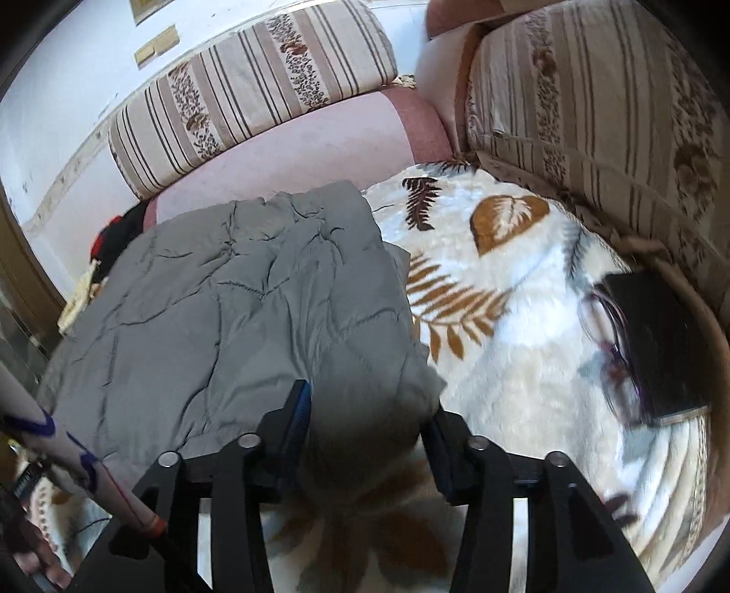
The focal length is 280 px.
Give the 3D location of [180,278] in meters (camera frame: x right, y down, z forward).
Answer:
(-0.144, -0.030, 0.191)

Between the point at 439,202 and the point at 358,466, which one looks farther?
the point at 439,202

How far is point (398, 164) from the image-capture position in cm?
53.1

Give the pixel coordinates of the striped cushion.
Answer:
[256, 77]

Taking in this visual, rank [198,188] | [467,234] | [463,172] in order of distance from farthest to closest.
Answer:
[198,188] → [463,172] → [467,234]

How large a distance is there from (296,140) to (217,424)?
0.583 metres

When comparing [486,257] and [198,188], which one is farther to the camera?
[198,188]

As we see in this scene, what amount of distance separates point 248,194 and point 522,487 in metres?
0.626

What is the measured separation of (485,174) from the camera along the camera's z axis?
41.3cm

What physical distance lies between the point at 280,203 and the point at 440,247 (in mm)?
182

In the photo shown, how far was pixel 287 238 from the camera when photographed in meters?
0.215

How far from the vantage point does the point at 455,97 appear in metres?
0.450

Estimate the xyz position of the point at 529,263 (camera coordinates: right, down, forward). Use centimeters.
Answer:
(17.1, -5.2, 24.5)

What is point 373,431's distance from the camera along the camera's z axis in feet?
0.335

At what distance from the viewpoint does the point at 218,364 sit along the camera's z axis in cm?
13.6

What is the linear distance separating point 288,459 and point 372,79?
736 mm

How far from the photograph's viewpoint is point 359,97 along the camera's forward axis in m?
0.514

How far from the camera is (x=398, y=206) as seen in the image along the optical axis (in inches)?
16.13
